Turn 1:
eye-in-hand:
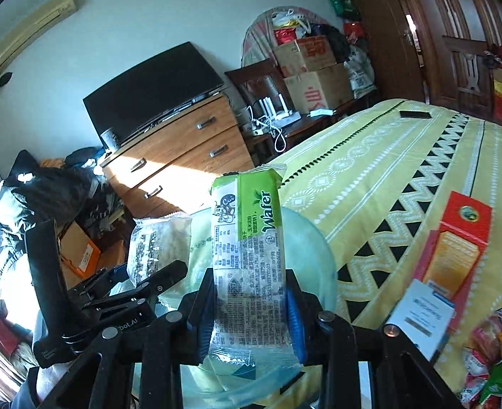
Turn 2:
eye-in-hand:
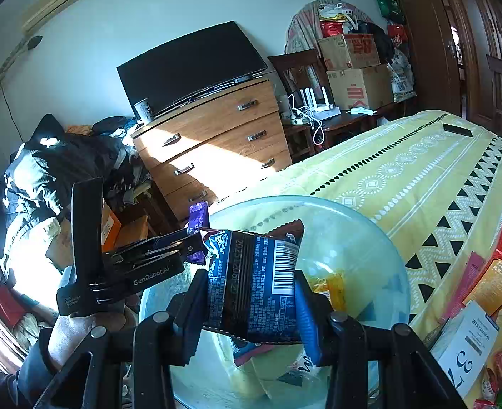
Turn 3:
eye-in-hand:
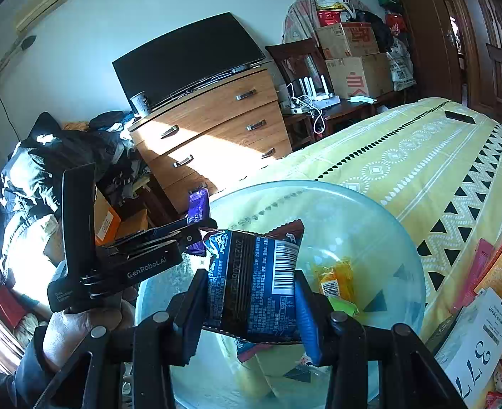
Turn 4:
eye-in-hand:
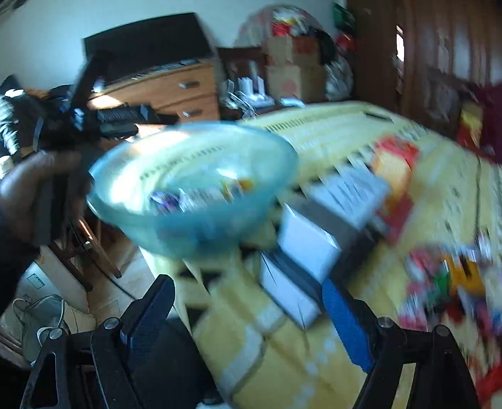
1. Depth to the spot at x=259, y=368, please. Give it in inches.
The camera is separated from the spot at x=259, y=368 by 7.7 inches.
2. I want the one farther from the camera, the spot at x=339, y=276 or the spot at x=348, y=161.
Comparing the spot at x=348, y=161 and the spot at x=339, y=276, the more distant object is the spot at x=348, y=161.
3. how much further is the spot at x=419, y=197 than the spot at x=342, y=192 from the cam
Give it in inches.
Measured from the camera, the spot at x=419, y=197 sits behind the spot at x=342, y=192 by 7.8 inches.
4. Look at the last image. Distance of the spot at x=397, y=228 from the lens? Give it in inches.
The spot at x=397, y=228 appears at a camera distance of 13.4 inches.
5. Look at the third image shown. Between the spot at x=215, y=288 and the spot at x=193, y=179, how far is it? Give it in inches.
The Euclidean distance from the spot at x=193, y=179 to the spot at x=215, y=288 measures 42.6 inches.
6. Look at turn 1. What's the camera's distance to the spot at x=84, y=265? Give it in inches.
The spot at x=84, y=265 is at a depth of 29.6 inches.
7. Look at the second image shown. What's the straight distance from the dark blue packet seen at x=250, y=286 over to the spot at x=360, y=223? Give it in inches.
The distance from the dark blue packet seen at x=250, y=286 to the spot at x=360, y=223 is 9.6 inches.
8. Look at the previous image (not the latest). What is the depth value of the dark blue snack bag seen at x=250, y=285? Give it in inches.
Relative to the camera, the dark blue snack bag seen at x=250, y=285 sits at a depth of 4.0 inches.
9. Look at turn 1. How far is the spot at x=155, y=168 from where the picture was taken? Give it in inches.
The z-distance from the camera to the spot at x=155, y=168 is 41.7 inches.
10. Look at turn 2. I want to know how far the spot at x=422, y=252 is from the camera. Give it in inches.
The estimated depth of the spot at x=422, y=252 from the camera is 12.7 inches.
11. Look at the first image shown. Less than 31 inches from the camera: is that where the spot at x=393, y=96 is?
no
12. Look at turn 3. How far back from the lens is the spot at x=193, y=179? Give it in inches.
The depth of the spot at x=193, y=179 is 44.5 inches.
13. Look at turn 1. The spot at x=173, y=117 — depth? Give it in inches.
The range from the camera to the spot at x=173, y=117 is 40.5 inches.
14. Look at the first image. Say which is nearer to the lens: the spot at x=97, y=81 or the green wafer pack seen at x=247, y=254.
Comparing the spot at x=97, y=81 with the green wafer pack seen at x=247, y=254, the nearer to the camera is the green wafer pack seen at x=247, y=254.
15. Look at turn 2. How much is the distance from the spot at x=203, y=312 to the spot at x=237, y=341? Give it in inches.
The 3D distance between the spot at x=203, y=312 and the spot at x=237, y=341 comes to 9.0 inches.
